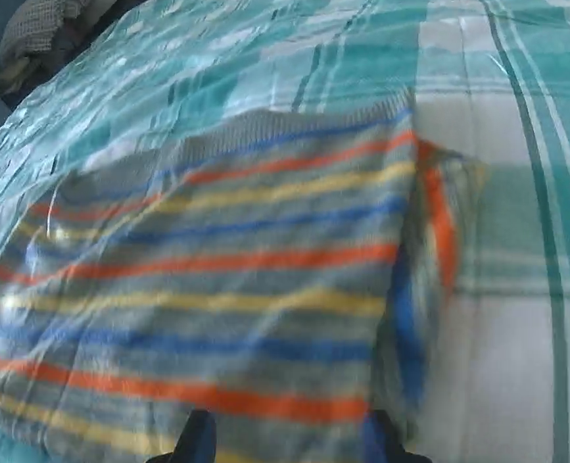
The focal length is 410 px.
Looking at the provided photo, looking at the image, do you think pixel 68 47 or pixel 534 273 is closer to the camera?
pixel 534 273

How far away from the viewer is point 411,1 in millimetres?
497

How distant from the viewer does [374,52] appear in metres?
0.35

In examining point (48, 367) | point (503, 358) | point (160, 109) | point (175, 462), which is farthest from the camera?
point (160, 109)

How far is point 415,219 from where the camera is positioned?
0.628ft

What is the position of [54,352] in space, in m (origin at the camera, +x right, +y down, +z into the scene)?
(-0.148, 0.071, 0.221)

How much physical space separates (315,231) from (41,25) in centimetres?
229.8

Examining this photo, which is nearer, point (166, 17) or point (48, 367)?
point (48, 367)

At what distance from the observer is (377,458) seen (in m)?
0.09

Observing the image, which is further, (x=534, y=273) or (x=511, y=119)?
(x=511, y=119)

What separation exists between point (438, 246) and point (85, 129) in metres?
0.49

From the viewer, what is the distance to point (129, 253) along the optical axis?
10.32 inches

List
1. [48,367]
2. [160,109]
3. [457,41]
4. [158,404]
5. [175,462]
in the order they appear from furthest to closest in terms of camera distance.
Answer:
1. [160,109]
2. [457,41]
3. [48,367]
4. [158,404]
5. [175,462]

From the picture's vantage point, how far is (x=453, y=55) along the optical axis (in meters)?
0.31

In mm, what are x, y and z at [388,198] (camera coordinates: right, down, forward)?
(53, -18, 206)

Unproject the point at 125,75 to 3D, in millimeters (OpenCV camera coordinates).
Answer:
(-285, -298, 669)

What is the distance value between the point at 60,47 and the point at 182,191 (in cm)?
223.6

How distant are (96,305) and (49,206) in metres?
0.19

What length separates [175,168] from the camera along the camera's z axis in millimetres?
305

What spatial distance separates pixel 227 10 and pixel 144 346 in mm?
869

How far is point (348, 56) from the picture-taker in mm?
352

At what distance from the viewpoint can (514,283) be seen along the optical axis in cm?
16.2

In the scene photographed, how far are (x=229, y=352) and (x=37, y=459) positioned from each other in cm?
13.7
